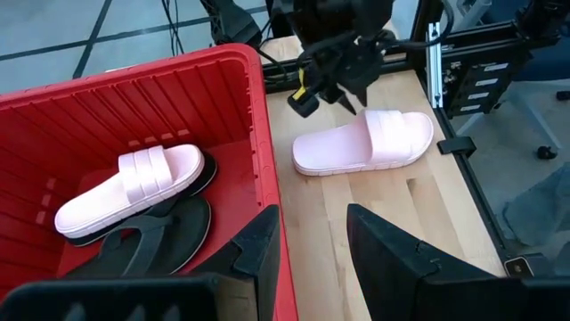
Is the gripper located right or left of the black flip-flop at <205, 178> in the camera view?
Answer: right
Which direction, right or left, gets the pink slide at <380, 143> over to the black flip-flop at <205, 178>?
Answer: left
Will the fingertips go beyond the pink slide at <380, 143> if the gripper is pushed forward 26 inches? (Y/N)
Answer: Y
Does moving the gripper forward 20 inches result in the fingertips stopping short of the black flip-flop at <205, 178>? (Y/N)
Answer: N
